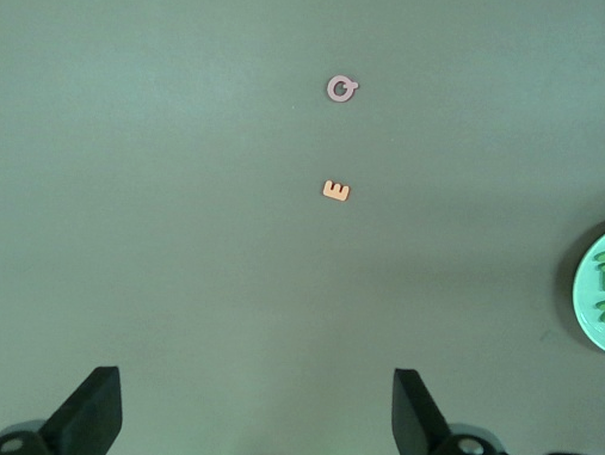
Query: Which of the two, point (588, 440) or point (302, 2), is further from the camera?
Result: point (588, 440)
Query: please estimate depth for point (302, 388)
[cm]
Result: 68.6
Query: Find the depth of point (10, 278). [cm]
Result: 67.0
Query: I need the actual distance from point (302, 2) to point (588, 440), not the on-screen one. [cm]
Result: 73.0
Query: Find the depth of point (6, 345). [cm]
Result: 69.2
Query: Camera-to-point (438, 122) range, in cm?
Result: 60.4
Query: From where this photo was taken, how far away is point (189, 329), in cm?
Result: 67.5
